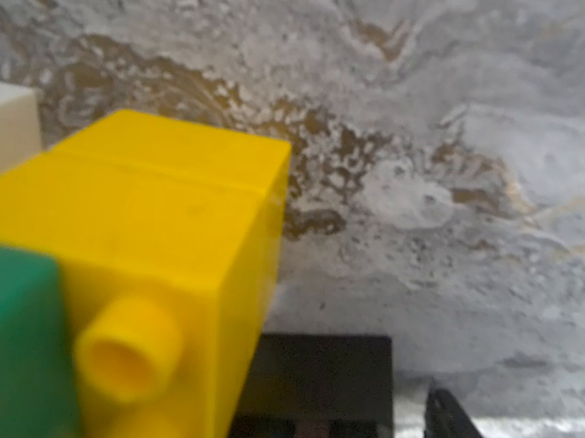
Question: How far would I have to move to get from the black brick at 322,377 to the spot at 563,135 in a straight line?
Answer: Roughly 6.2 cm in a straight line.

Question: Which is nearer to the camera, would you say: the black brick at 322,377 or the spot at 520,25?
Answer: Should be the spot at 520,25.

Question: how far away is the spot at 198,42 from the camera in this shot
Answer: Maybe 7.1 cm.

